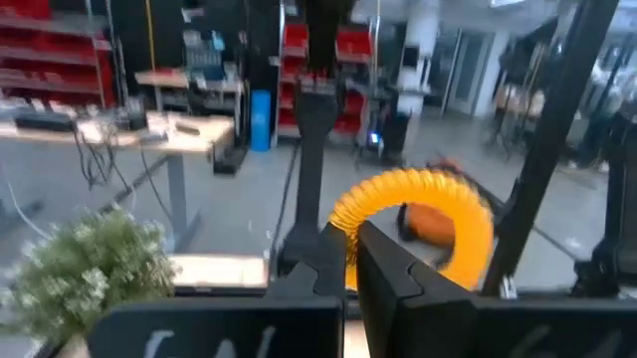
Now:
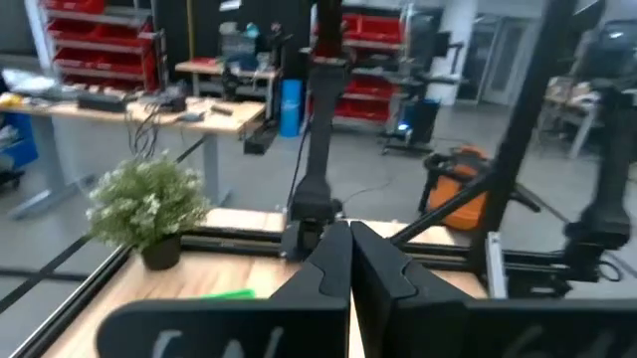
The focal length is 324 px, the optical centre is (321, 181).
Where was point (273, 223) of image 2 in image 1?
[254, 273]
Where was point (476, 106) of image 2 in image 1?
[441, 115]
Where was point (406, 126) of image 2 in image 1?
[378, 139]
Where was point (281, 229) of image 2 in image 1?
[264, 280]
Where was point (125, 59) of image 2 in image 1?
[78, 71]
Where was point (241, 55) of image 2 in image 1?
[206, 65]
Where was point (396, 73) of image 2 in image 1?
[367, 85]
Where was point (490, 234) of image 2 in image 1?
[505, 277]
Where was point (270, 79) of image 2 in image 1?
[238, 92]
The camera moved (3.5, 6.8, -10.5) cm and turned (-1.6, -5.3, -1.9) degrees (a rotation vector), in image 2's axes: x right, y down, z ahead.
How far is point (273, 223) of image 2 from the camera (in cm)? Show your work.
In image 1: (254, 273)
Lens distortion: small
With the camera's turn undone = (254, 273) rotated by (1.6, 5.3, 1.9) degrees = (282, 260)
Parallax in y = 260 - 223 = 37 px
Pixels from centre = 260 - 181 = 79 px
Depth = (focal length * move down - pixels from centre * move ahead) / parallax = (324 * 6.8 - 79 * (-10.5)) / 37 = (2203.2 - (-829.5)) / 37 = 3032.7 / 37 = 82.0 cm
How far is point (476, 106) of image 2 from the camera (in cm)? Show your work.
In image 1: (441, 115)
Lens distortion: small
With the camera's turn undone = (441, 115) rotated by (1.6, 5.3, 1.9) degrees = (480, 107)
Parallax in x = 480 - 476 = 4 px, too small to triangulate
Estimated depth ~ 445.0 cm
